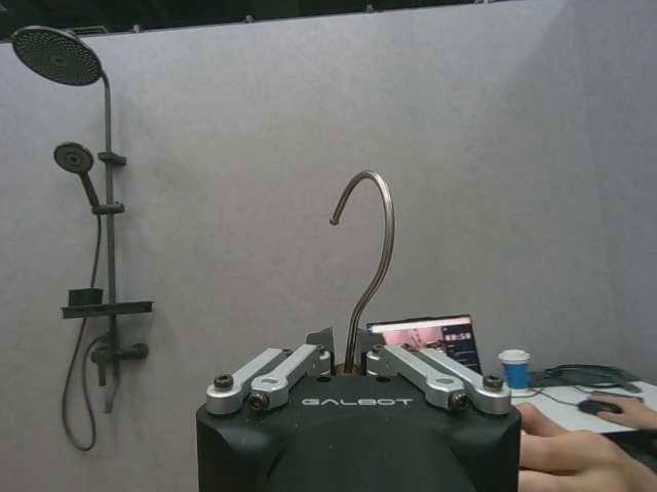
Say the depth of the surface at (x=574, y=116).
Around 59 in
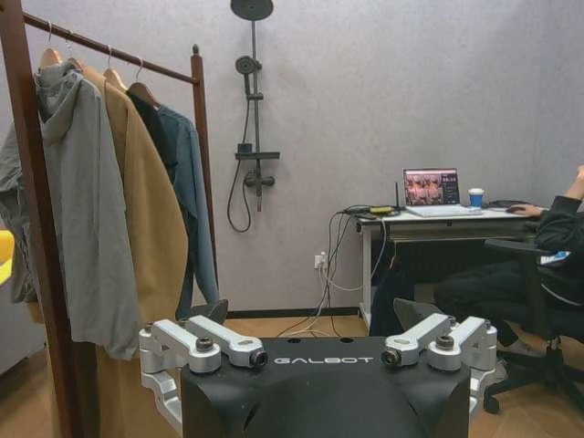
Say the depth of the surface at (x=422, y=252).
Around 77 in
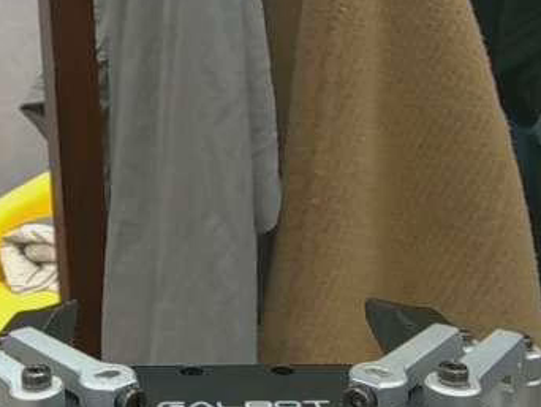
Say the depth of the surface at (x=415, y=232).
Around 14 in
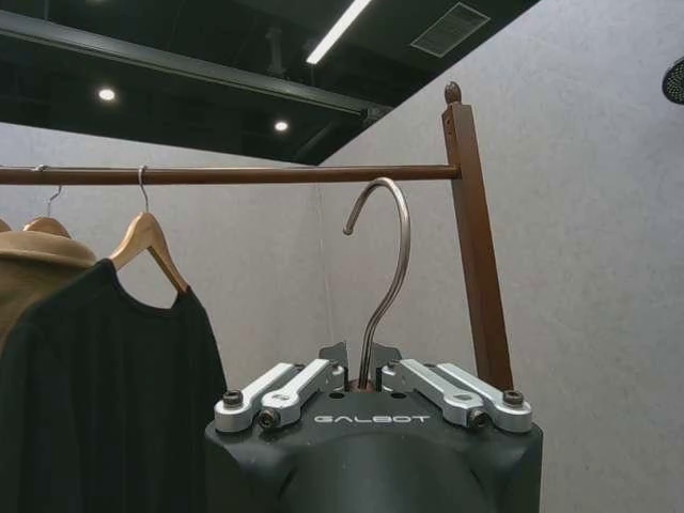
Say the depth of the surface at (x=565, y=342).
Around 51 in
